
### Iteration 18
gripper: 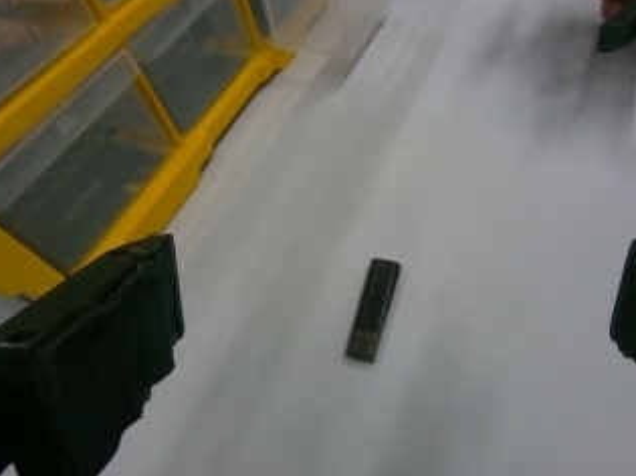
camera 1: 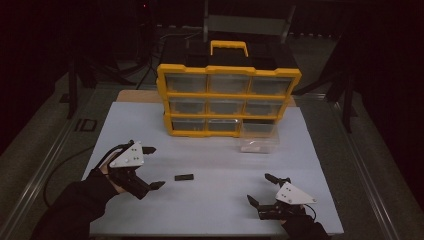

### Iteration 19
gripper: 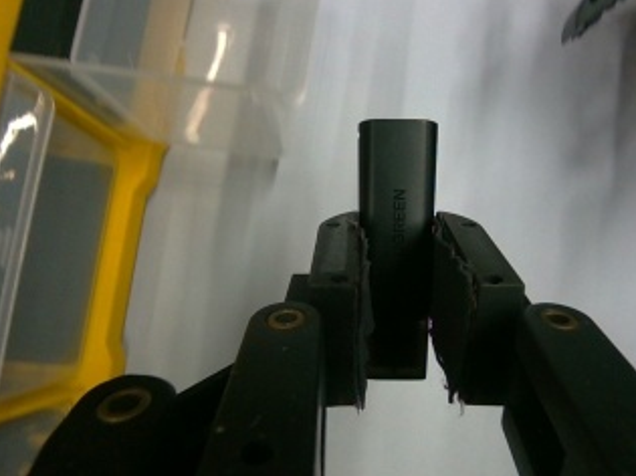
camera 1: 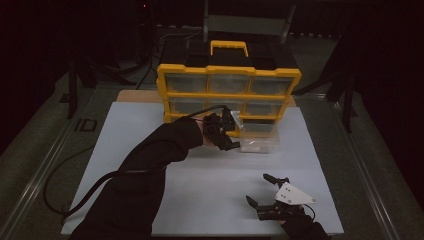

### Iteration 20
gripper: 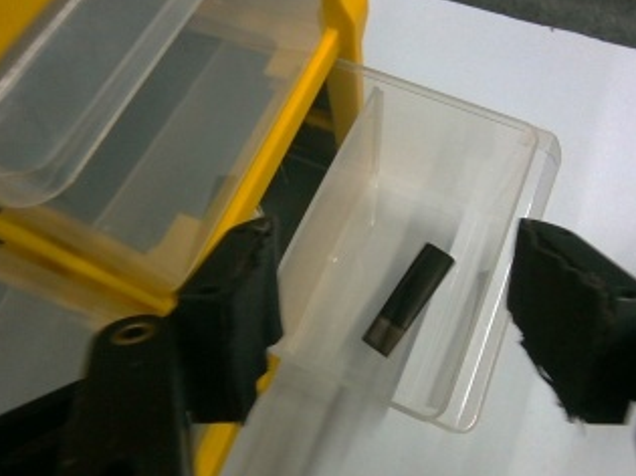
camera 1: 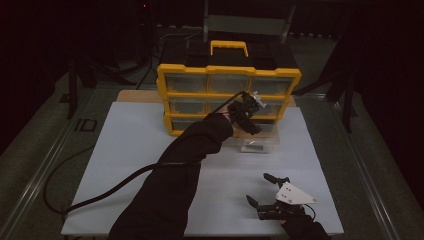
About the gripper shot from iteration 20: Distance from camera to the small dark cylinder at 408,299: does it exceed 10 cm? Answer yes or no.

yes

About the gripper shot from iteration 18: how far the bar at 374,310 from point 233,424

9.6 cm

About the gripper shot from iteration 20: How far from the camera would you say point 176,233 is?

14.0 cm

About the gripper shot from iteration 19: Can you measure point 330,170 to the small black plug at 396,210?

16.2 cm

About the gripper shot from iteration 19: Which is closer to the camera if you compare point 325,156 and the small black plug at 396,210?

the small black plug at 396,210

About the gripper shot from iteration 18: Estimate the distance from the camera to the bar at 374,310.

24.6 cm

